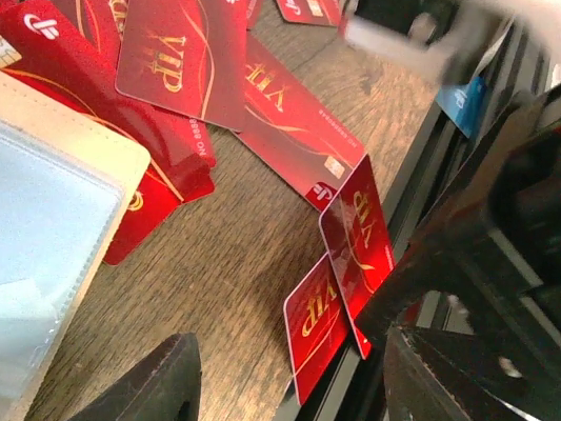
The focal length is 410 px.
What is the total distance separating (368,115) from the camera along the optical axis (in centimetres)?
23.4

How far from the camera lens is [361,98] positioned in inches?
9.24

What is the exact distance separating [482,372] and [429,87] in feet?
0.710

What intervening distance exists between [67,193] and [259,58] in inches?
4.55

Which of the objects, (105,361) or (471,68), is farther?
(105,361)

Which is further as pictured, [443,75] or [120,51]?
[120,51]

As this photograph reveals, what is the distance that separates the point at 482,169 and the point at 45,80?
5.43 inches

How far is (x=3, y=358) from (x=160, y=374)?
58 millimetres

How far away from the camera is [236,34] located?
195 mm

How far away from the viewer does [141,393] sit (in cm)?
6.4

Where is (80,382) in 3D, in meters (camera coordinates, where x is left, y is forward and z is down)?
(0.058, 0.120, 0.050)

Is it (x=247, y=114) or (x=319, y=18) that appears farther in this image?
(x=319, y=18)

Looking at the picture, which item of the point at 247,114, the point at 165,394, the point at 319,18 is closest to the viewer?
the point at 165,394

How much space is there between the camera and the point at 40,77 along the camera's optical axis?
0.450 feet

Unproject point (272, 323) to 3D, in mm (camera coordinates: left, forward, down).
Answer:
(3, 159, 43)

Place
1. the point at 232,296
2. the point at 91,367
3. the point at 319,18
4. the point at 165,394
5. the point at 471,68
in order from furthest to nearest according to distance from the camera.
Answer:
1. the point at 319,18
2. the point at 232,296
3. the point at 91,367
4. the point at 471,68
5. the point at 165,394

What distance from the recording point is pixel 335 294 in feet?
0.580

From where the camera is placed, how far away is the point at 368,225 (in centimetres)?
19.4

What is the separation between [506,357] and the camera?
0.308ft

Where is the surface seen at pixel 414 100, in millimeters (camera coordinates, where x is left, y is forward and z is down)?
(-87, 265, -72)

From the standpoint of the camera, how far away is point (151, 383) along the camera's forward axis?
0.222ft

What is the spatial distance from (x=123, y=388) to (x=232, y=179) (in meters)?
0.112
